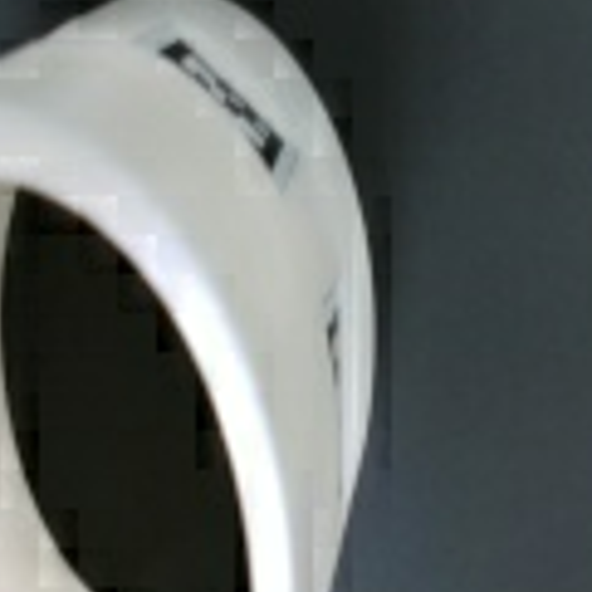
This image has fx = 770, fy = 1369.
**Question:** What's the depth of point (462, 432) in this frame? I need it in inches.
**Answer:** 7.1 inches

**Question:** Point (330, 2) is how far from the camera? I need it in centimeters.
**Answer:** 17.4 centimeters

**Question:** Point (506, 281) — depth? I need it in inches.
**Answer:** 6.9 inches

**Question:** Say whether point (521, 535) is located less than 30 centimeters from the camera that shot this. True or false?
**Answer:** True

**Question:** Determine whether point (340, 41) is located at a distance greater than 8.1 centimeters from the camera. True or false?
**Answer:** True

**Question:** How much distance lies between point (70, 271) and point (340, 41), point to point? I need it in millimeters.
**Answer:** 67 millimeters

